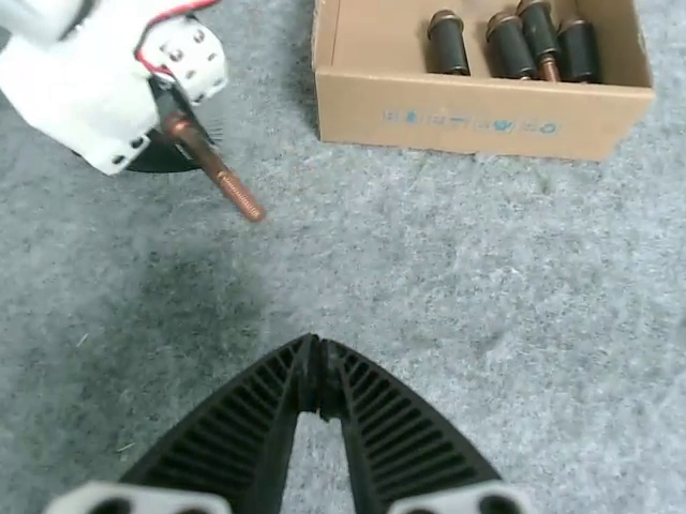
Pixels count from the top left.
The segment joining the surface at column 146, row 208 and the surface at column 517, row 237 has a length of 18 centimeters.
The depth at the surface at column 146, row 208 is 24 centimeters.
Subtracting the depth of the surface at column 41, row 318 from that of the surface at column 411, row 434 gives -13 centimeters.
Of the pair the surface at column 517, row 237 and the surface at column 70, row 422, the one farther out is the surface at column 517, row 237.
